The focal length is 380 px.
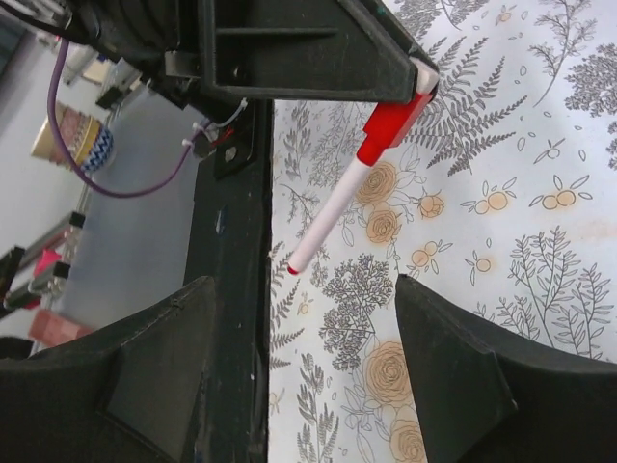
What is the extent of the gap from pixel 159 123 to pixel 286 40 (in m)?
0.61

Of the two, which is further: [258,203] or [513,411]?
[258,203]

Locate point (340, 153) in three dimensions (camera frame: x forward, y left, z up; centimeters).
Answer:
(34.6, -2.9, 7.5)

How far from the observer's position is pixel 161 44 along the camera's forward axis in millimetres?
195

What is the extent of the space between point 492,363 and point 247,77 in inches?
5.49

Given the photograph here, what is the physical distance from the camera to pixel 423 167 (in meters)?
0.28

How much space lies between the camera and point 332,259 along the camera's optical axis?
12.08 inches

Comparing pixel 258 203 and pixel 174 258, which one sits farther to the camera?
pixel 174 258

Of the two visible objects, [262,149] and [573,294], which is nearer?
[573,294]

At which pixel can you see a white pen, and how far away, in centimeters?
(333, 217), 16.5 centimeters

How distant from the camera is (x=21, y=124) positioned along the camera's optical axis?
1.85 meters

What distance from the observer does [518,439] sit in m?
0.07

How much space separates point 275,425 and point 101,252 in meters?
0.49

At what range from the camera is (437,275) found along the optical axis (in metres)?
0.25

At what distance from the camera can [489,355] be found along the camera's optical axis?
73 millimetres

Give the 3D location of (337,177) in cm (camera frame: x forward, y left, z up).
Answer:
(33.7, -2.6, 5.1)

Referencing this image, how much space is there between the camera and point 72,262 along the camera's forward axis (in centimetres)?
70.3

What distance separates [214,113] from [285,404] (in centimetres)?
34.7
